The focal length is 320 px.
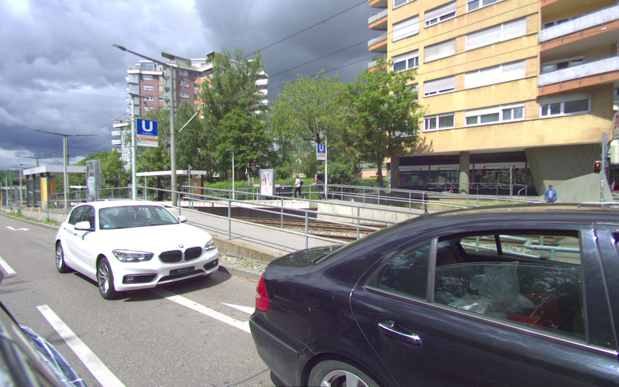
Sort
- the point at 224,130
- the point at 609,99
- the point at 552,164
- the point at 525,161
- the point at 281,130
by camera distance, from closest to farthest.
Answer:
the point at 609,99 → the point at 552,164 → the point at 525,161 → the point at 281,130 → the point at 224,130

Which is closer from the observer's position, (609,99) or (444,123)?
(609,99)

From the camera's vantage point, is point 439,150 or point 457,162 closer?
point 439,150

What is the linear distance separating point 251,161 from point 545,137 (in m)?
40.6

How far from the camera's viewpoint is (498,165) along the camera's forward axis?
85.9 feet

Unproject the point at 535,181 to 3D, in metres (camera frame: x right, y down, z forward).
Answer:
(17.82, -0.85, 24.86)

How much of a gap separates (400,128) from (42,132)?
138 ft

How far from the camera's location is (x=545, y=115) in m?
20.9

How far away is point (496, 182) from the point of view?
2678 centimetres

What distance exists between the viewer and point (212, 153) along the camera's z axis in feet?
176

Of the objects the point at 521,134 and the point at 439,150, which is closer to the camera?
the point at 521,134

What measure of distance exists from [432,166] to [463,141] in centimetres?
538

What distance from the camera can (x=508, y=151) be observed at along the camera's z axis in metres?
25.7

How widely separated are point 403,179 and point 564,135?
1319cm

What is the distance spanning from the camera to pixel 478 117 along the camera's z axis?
78.1ft

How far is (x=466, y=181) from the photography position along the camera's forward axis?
25.2m

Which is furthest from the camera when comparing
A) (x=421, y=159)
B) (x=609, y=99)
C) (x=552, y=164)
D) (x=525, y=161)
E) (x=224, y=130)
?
(x=224, y=130)

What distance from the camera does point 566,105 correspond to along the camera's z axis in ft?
66.3

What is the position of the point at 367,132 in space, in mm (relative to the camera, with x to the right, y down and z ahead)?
(4736, -4420, 24231)

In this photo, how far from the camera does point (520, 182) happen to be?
2538cm

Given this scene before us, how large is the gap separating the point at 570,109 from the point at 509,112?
6.28m

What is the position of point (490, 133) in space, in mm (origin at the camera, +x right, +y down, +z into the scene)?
(13364, -4103, 23086)

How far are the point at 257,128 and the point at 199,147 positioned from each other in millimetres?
10412
